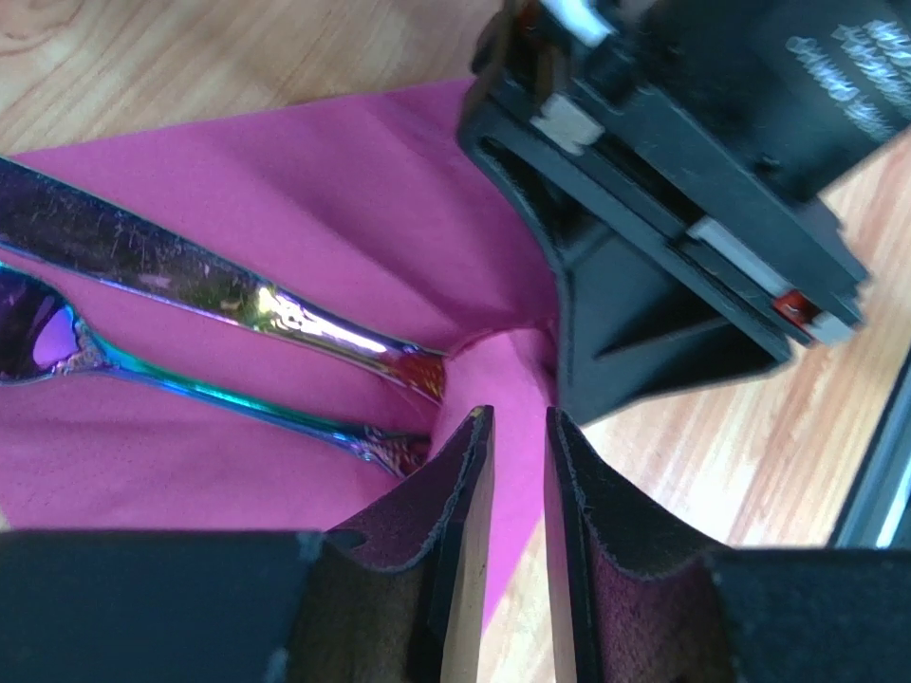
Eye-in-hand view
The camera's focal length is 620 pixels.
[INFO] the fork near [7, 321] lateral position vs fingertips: 4.7 inches to the left
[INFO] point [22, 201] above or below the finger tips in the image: above
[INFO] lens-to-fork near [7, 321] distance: 5.6 inches
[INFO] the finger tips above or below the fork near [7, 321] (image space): below
